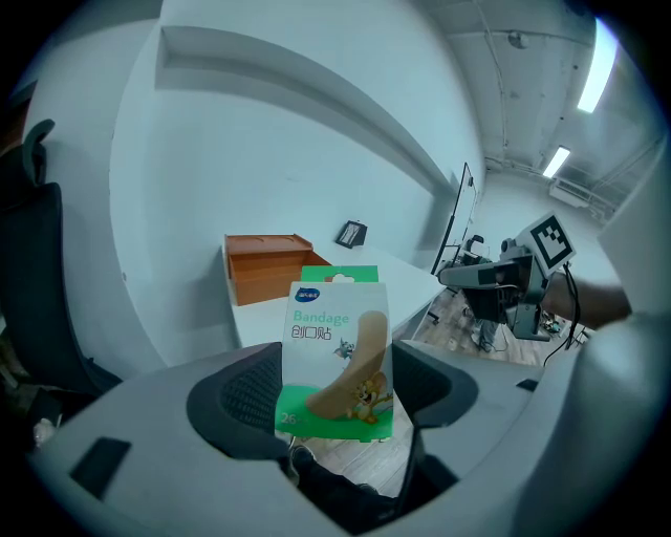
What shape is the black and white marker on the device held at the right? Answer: The marker is square.
Does the camera see the surface at (360,132) from a shorter distance than the surface at (460,188)? Answer: yes
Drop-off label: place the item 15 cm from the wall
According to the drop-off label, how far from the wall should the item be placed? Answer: The label says to place the item 15 cm from the wall.
Need depth of the small package seen at (336,347) from the camera. A rough figure will do. Answer: around 0.09 m
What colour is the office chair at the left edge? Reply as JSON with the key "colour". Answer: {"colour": "black"}
Give me the depth of the orange box seen at (266,270). A rough figure will do. Answer: around 0.46 m
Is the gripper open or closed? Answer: The gripper is closed on an item it is holding.
